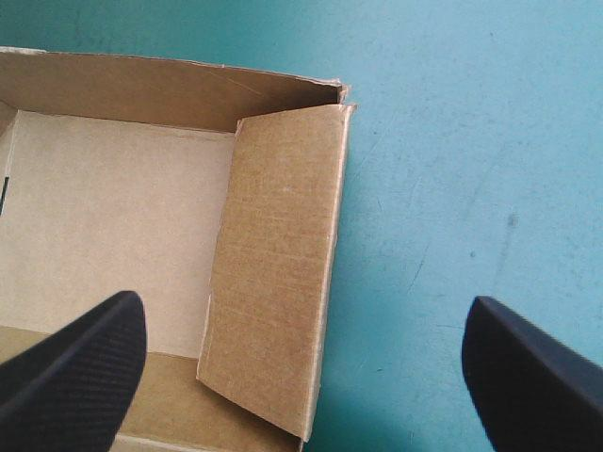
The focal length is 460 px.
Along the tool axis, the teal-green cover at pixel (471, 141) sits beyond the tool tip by 24.5 centimeters.
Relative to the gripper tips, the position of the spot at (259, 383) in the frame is lower.
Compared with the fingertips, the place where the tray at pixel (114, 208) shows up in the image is higher.
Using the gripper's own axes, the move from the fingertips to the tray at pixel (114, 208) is 15.0 centimeters to the left, 6.2 centimeters down and 24.3 centimeters forward.
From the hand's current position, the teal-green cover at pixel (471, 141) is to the right.
